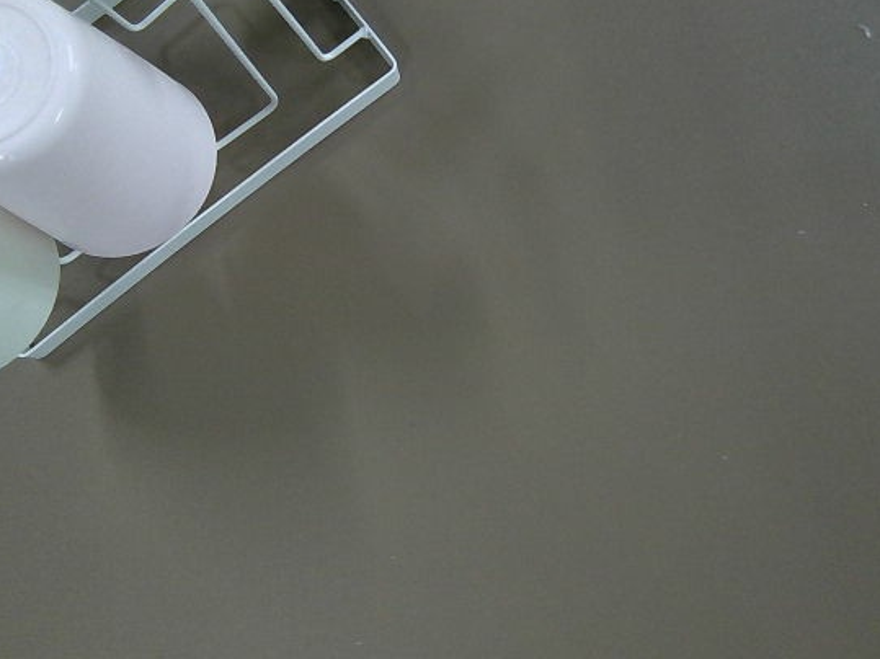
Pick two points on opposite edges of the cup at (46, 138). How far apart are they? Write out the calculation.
True size ≈ 6.2 cm
Opposite edges: (3, 206), (110, 38)
Apparent size = √((110 − 3)² + (206 − 38)²) = 199 px
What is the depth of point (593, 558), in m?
0.336
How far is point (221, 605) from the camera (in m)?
0.344
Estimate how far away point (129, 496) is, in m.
0.354
